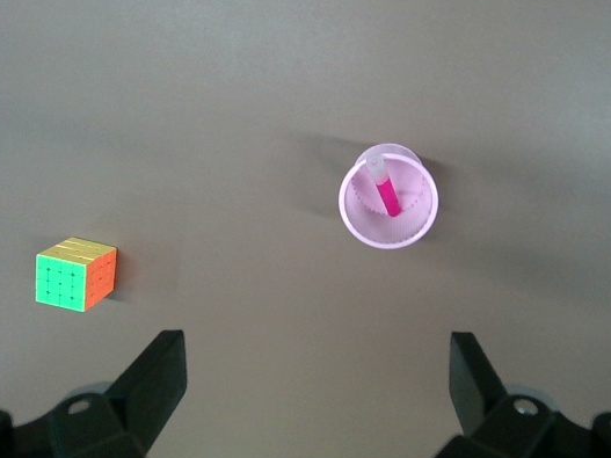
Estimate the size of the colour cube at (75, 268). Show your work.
True size ~ 8.6 cm
Edges: (71, 309), (79, 238)
Apparent size = sqrt((79 - 71)**2 + (309 - 238)**2) = 71 px
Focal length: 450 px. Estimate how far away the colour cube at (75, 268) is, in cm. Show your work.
Depth = focal length * true size / apparent size = 450 * 8.6 / 71 = 54.5 cm
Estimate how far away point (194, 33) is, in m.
0.484
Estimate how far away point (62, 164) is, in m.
0.533
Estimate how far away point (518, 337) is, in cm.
53.2
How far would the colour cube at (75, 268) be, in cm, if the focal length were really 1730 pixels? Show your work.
Depth = focal length * true size / apparent size = 1730 * 8.6 / 71 = 209.5 cm
